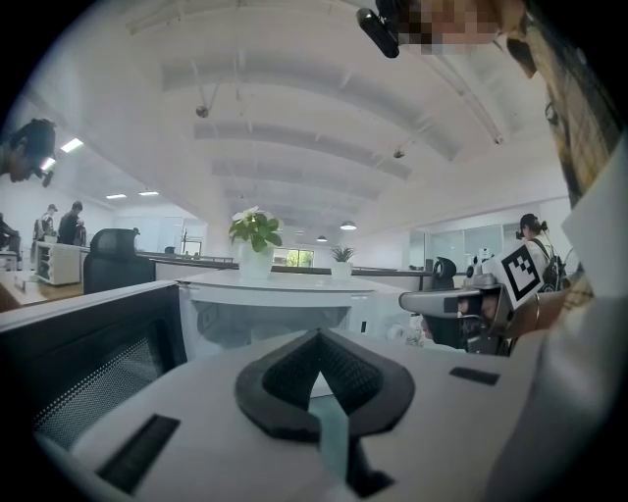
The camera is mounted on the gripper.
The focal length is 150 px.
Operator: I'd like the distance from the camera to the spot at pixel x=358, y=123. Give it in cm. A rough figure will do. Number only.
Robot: 221
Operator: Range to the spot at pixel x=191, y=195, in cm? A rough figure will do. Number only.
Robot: 314
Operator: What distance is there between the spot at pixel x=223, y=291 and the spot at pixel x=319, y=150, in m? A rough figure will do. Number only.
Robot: 3.68
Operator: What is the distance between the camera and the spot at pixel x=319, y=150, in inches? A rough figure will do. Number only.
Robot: 118
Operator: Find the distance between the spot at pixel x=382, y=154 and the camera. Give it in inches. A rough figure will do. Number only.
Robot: 115
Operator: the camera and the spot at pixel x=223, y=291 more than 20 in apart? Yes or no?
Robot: No.
